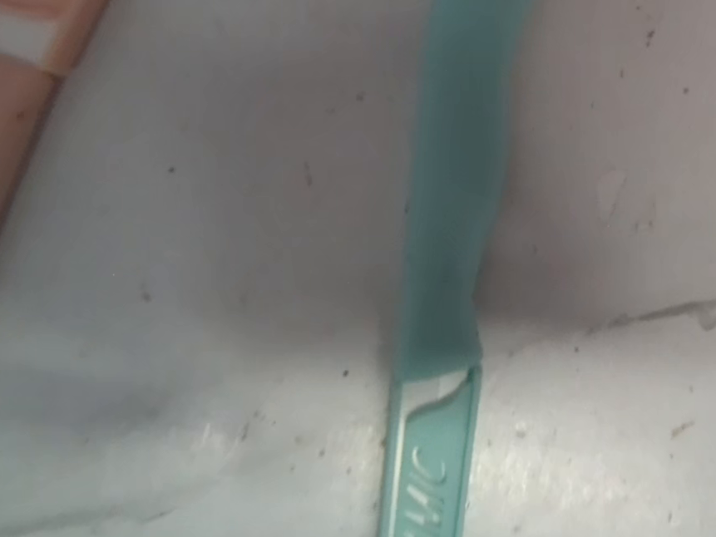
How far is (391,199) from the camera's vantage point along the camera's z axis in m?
0.12

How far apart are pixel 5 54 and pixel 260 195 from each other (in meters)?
0.04

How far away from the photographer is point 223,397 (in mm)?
131

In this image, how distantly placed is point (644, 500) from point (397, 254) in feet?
0.29

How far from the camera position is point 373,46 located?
0.374 ft

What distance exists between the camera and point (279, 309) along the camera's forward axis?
0.414ft

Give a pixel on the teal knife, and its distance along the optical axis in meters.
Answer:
[457, 173], 0.115 meters

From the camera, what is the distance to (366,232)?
12.1cm

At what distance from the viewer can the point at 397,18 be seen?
11.2cm

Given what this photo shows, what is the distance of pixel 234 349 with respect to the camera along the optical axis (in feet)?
0.42

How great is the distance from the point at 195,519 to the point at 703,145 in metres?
0.14

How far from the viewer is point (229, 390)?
131 mm

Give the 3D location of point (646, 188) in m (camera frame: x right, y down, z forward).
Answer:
(0.064, -0.017, 0.115)

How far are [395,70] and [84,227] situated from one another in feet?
0.22

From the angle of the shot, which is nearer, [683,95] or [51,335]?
[683,95]

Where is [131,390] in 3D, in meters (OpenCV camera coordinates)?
(-0.044, 0.024, 0.132)
